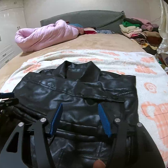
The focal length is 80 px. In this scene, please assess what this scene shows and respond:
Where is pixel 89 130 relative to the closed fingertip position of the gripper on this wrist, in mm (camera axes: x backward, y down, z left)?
(-10, 53, -16)

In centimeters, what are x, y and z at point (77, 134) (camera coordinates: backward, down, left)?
(-14.5, 10.9, 1.3)

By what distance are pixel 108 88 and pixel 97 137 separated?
0.134m

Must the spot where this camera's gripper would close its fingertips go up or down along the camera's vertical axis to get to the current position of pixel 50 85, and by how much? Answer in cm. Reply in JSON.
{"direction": "up", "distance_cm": 3.2}

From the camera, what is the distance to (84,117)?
0.157m

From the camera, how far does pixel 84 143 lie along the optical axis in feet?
0.432

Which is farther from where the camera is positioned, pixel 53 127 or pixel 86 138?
pixel 86 138

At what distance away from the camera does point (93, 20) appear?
1.366 m

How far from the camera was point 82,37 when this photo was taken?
42.16 inches

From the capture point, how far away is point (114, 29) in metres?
1.392

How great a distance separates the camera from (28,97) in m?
0.202

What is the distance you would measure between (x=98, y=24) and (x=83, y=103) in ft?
6.161

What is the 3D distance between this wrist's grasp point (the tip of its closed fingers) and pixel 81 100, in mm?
69

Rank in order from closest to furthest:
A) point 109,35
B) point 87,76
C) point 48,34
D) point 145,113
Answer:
point 145,113 → point 87,76 → point 48,34 → point 109,35

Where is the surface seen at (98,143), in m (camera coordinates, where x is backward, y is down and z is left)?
(-0.129, 0.121, -0.031)

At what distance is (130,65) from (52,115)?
0.416 metres

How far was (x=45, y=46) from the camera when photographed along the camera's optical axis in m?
0.818

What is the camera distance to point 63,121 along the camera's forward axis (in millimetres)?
156

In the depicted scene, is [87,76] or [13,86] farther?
[13,86]

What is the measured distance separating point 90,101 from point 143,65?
393 millimetres

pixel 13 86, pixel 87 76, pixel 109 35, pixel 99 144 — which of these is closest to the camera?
pixel 99 144

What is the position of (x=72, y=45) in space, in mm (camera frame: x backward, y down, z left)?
(-739, -397, 115)

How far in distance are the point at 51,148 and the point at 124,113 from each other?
17.7 cm

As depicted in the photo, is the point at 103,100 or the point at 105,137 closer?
the point at 105,137

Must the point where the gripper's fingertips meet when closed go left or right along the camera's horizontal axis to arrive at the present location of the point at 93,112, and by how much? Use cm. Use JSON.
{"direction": "right", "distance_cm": 2.6}

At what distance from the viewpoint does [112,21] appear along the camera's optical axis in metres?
1.286

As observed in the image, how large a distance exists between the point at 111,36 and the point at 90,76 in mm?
1208
